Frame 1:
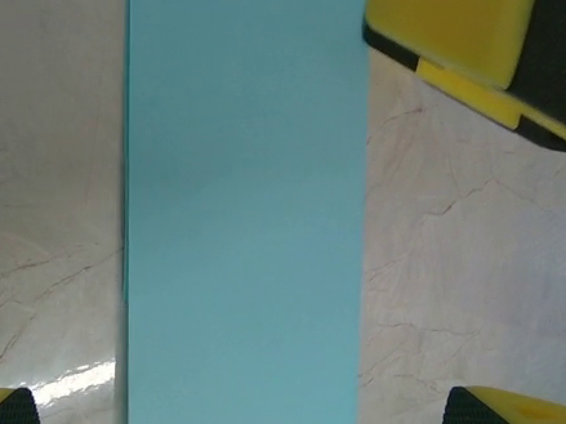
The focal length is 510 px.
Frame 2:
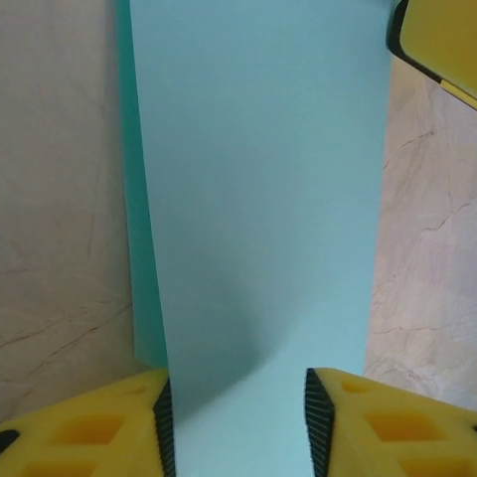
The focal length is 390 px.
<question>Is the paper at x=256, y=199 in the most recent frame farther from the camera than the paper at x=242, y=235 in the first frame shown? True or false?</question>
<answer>false</answer>
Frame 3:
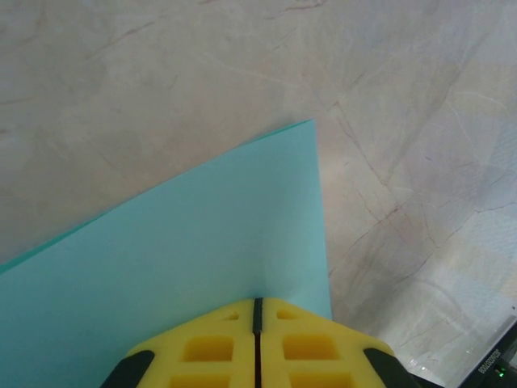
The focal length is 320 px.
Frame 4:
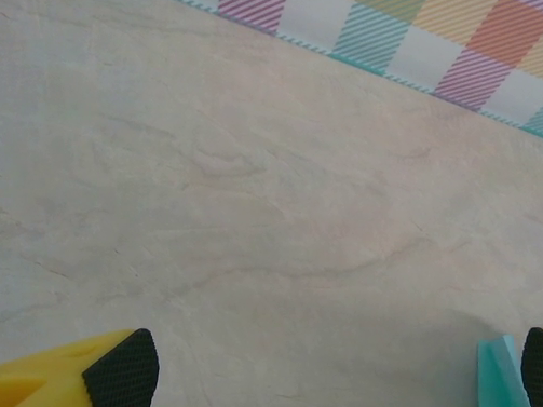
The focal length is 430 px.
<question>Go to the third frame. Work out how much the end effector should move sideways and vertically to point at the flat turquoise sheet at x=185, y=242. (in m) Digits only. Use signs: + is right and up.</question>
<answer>[-0.016, +0.032]</answer>
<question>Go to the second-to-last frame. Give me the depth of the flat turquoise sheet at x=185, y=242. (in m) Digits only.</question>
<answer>0.070</answer>
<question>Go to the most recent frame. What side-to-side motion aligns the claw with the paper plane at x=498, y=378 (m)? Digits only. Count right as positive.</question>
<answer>+0.151</answer>
